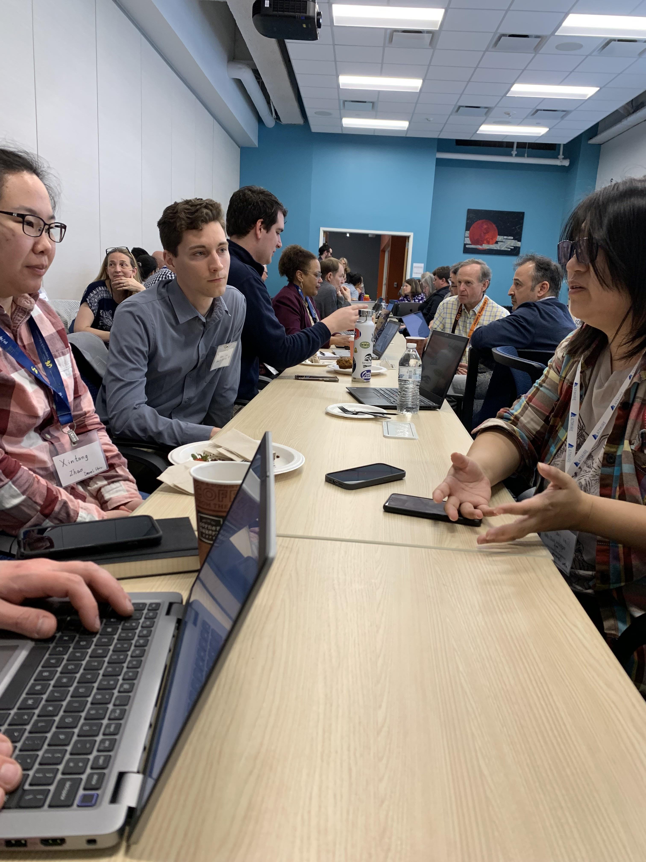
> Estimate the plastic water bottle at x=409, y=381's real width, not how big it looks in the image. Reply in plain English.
0.05 m wide.
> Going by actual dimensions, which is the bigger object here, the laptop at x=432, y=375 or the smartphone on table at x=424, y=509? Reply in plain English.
That's the laptop.
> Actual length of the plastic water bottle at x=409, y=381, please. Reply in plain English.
0.17 m.
